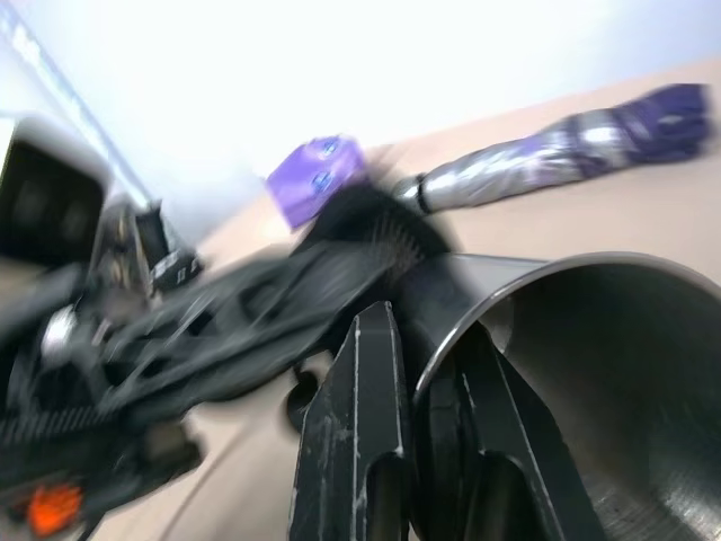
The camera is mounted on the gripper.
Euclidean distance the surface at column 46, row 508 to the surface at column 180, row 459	1.4 inches
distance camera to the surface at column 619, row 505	3.8 inches
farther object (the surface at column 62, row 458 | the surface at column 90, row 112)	The surface at column 90, row 112
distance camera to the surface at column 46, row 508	4.6 inches
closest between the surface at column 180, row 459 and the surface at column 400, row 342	The surface at column 400, row 342
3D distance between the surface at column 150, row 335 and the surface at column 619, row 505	4.5 inches
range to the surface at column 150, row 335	4.2 inches
